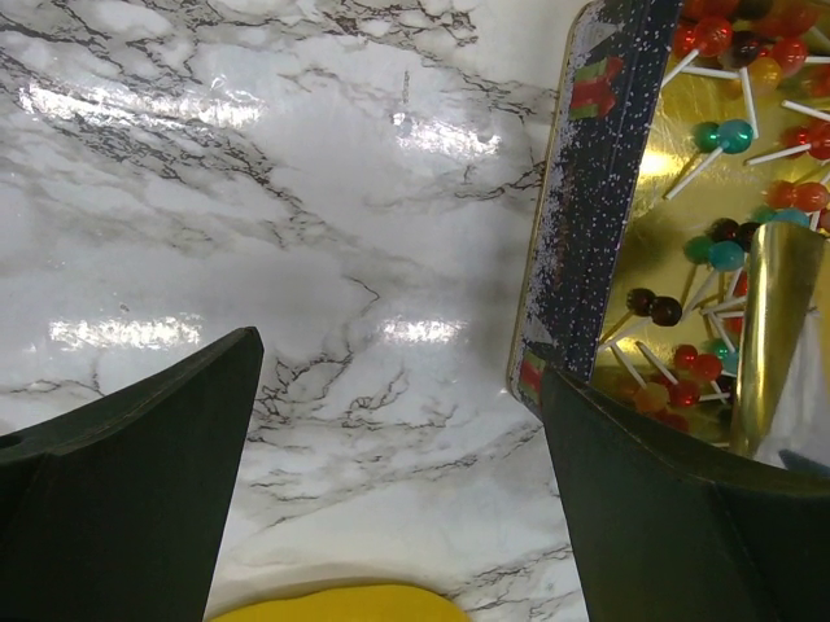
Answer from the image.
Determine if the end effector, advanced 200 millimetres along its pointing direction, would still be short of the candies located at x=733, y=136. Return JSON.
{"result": false}
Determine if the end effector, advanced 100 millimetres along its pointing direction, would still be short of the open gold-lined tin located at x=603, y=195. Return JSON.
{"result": false}
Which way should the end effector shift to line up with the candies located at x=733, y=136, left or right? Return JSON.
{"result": "right"}
